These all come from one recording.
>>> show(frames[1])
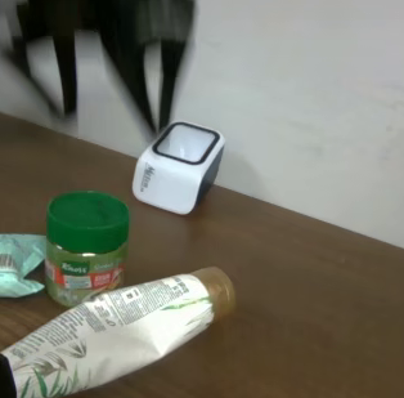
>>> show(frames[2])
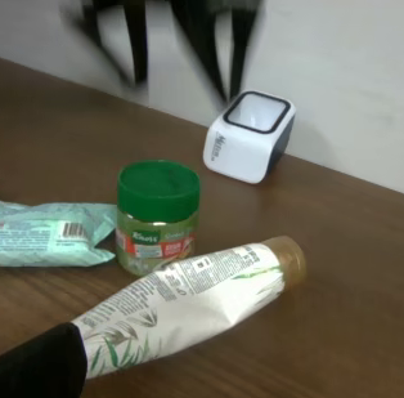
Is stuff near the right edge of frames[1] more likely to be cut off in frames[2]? yes
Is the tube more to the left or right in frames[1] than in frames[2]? left
